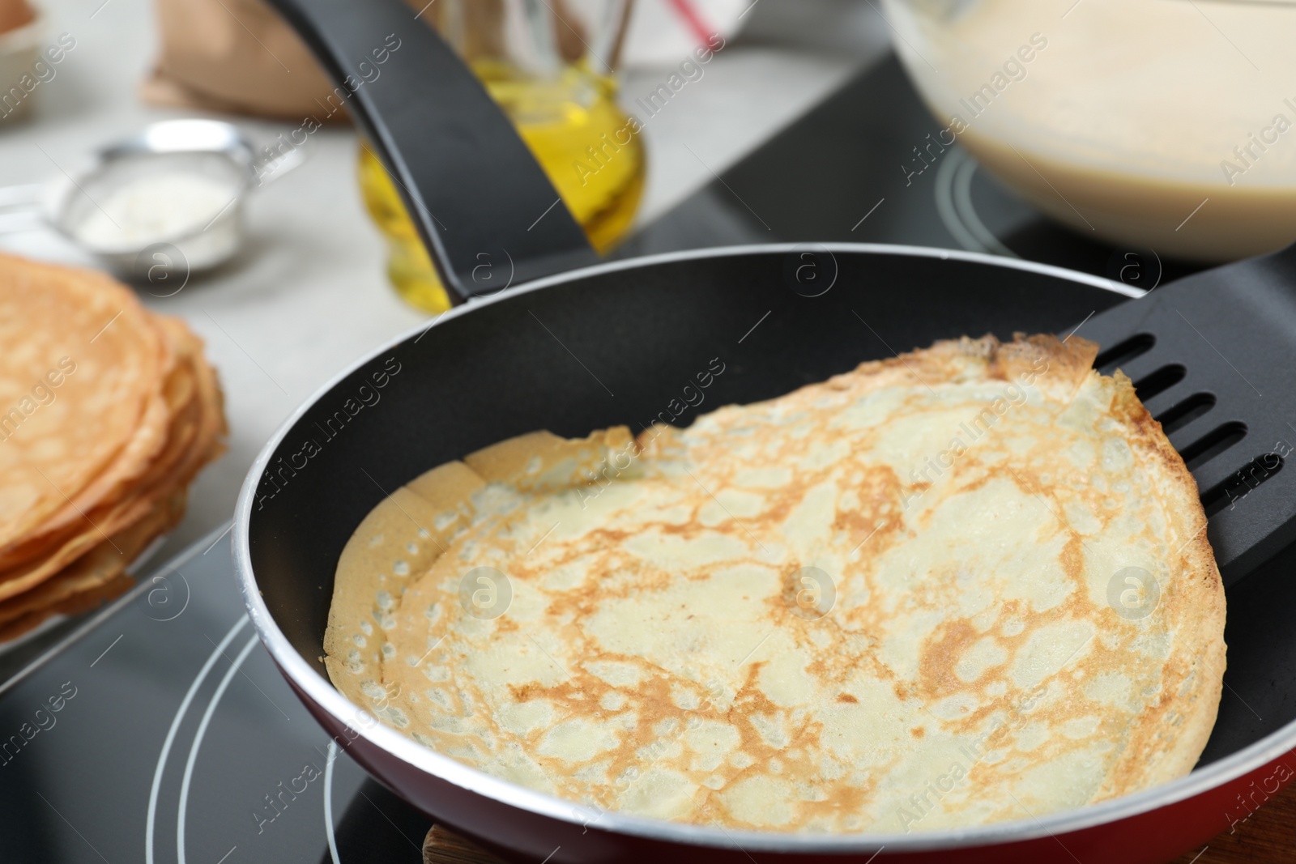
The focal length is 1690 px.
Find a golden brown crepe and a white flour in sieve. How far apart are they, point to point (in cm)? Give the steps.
Golden brown crepe: at (812, 602), depth ~ 38.8 cm
White flour in sieve: at (155, 210), depth ~ 58.5 cm
Offset in the image plane ~ 23.9 cm
Depth offset = 58.5 - 38.8 = 19.7 cm
Total distance = sqrt(offset in the image plane**2 + depth offset**2) = sqrt(23.9**2 + 19.7**2) = 31.0 cm
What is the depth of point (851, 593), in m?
0.39
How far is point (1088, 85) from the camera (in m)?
0.47
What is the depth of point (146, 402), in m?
0.44
